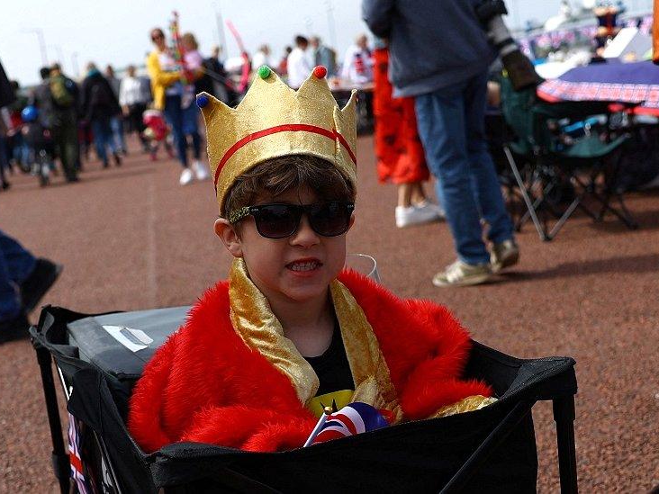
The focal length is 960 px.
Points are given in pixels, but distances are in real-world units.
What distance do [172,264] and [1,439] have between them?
3462 mm

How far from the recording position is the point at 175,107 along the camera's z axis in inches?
490

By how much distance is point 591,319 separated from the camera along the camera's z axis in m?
4.48

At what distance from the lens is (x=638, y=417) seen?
128 inches

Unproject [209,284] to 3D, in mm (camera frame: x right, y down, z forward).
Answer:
(-776, 244, 6217)

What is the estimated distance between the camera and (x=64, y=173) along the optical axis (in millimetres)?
16745

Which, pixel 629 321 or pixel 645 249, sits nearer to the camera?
pixel 629 321

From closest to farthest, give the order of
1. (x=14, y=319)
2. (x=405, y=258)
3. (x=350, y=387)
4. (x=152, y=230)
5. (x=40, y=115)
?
(x=350, y=387) → (x=14, y=319) → (x=405, y=258) → (x=152, y=230) → (x=40, y=115)

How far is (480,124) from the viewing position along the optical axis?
5291mm

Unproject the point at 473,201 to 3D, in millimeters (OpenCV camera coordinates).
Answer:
(769, -246, 5139)

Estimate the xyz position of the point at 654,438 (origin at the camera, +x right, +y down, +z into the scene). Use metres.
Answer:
(1.04, 0.61, 3.07)

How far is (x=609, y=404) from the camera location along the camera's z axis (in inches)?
133

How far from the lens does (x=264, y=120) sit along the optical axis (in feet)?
6.52

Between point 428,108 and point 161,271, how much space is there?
270 cm

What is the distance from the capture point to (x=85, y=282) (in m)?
6.96

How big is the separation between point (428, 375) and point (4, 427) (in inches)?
97.1

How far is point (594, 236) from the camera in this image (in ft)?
20.8

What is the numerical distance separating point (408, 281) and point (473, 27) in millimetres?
1535

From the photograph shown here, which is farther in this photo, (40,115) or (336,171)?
(40,115)

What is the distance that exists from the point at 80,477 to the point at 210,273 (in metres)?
4.38

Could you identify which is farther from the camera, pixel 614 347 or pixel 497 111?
pixel 497 111

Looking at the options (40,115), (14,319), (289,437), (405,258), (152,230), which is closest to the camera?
(289,437)

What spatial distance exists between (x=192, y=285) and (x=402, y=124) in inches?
81.9
